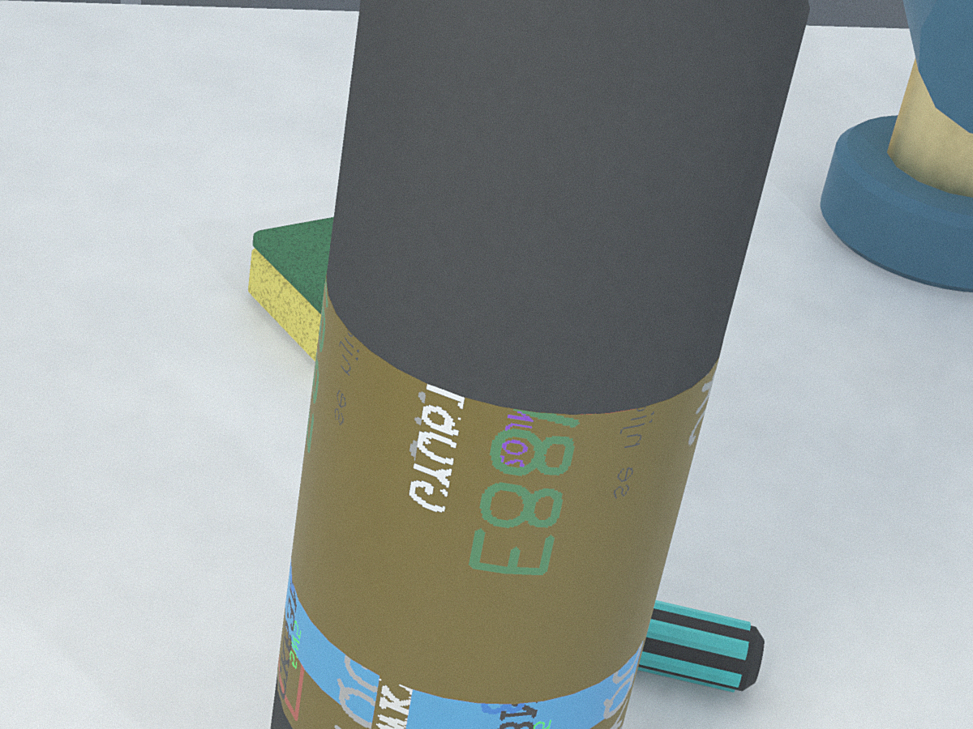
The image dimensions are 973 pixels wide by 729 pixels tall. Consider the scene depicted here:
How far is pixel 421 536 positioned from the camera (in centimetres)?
39.3

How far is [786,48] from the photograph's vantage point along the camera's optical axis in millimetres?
352

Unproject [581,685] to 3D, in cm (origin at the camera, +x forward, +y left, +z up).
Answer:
(42.2, -2.2, -7.3)

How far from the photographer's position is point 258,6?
282.2 centimetres

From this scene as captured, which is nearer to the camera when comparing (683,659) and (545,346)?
(545,346)

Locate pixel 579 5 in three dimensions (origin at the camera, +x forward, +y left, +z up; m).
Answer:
(0.330, -0.016, 0.064)

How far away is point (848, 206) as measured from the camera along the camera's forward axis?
786mm

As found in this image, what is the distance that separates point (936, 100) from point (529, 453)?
1.375ft

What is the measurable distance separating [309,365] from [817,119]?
35.6 cm

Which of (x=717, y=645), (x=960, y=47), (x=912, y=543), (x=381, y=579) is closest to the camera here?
(x=381, y=579)

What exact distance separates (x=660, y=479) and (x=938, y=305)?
1.306ft

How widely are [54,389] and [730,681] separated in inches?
9.65

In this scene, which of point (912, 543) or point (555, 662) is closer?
point (555, 662)

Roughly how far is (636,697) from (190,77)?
415mm

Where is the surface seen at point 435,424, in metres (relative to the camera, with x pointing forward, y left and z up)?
(0.378, 0.010, -0.012)

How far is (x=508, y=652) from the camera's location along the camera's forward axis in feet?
1.33

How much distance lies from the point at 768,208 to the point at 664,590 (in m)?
0.28

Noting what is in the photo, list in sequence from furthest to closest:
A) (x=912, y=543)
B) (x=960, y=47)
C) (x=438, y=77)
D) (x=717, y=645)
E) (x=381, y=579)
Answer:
(x=960, y=47) → (x=912, y=543) → (x=717, y=645) → (x=381, y=579) → (x=438, y=77)

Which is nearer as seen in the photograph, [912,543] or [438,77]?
[438,77]

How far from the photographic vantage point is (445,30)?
1.110 ft

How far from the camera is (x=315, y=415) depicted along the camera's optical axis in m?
0.41

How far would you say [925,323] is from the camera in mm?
750

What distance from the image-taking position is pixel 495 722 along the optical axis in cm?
41.8
